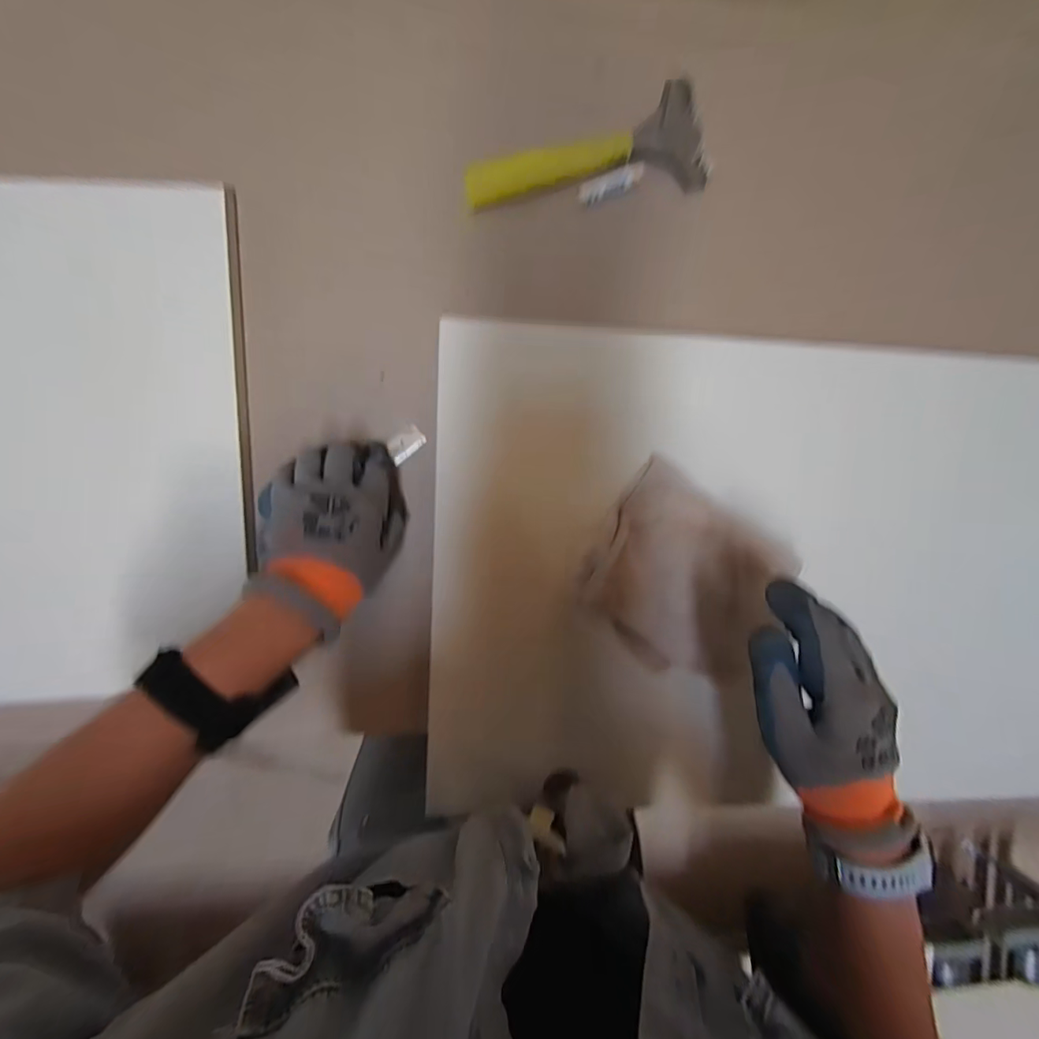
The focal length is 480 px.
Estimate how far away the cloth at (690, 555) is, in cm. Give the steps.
Edge pixels: (611, 512), (767, 621)
Physical span ~ 16.7 cm
Span in pixels = sqrt((767 - 611)**2 + (621 - 512)**2) = 190 px
Depth = focal length * physical span / span in pixels = 480 * 16.7 / 190 = 42.2 cm
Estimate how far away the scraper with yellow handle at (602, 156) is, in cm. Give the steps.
Edge pixels: (464, 179), (701, 132)
Physical span ~ 20.2 cm
Span in pixels = sqrt((701 - 464)**2 + (179 - 132)**2) = 242 px
Depth = focal length * physical span / span in pixels = 480 * 20.2 / 242 = 40.1 cm
